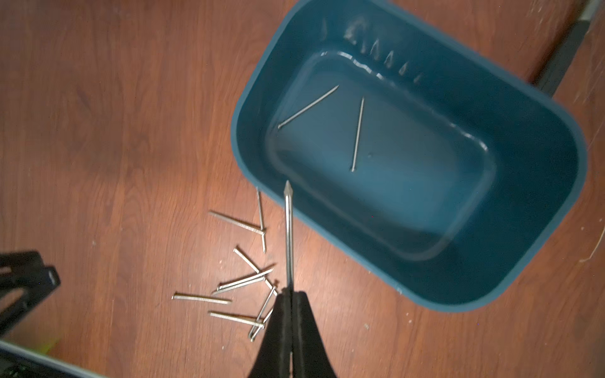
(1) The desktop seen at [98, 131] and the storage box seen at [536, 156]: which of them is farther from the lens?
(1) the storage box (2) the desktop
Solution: 2
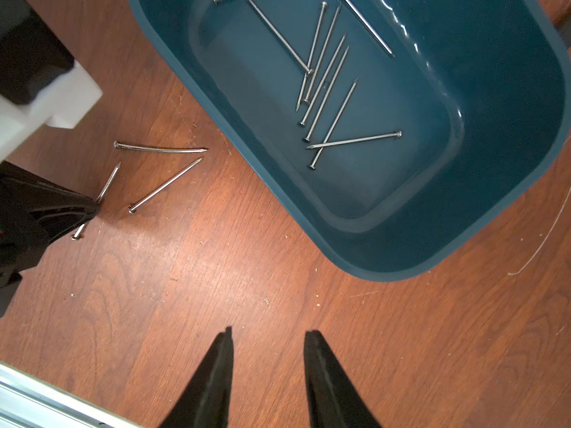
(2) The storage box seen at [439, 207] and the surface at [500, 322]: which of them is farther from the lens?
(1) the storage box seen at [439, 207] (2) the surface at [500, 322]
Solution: 2
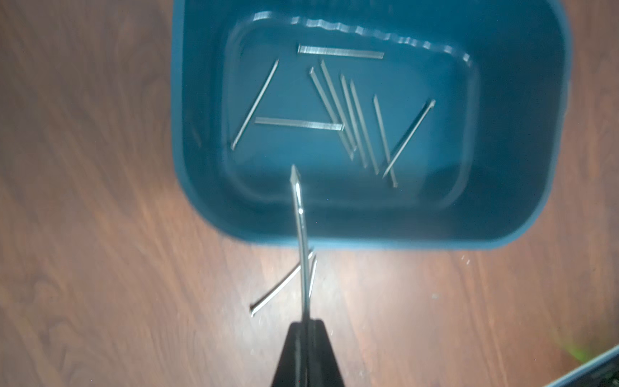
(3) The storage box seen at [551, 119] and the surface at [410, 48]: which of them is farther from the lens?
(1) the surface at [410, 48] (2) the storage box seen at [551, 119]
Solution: 1
